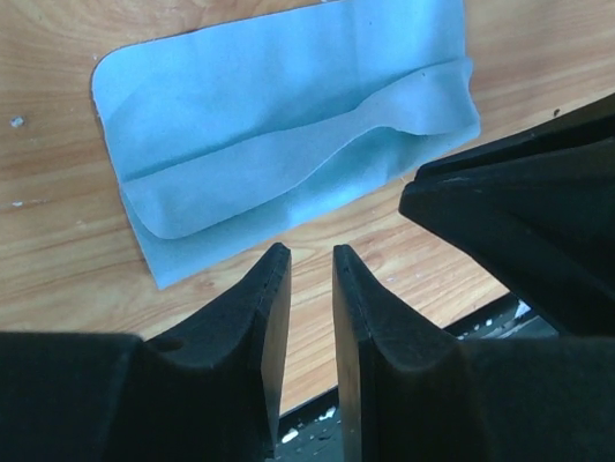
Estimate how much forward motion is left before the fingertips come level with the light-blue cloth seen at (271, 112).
That'd be 39mm.
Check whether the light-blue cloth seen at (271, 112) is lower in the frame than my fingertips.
No.
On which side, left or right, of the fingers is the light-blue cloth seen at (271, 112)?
Going by the photo, left.
